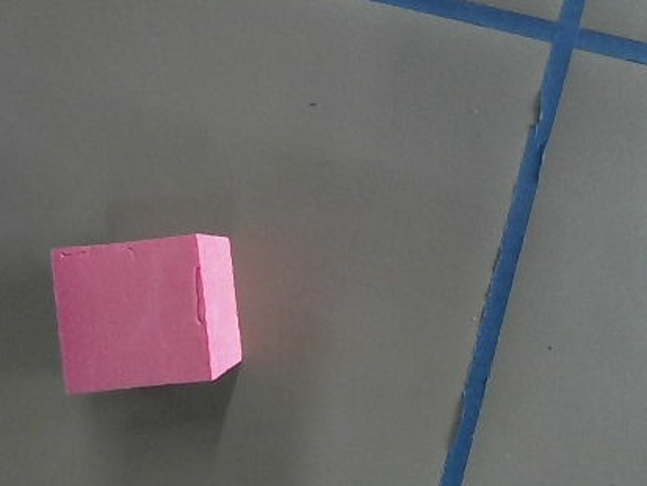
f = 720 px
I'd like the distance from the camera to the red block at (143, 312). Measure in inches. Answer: Approximately 11.6 inches
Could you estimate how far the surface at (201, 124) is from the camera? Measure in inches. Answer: Approximately 14.2 inches
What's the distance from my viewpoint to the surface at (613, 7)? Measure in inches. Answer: Approximately 13.7 inches
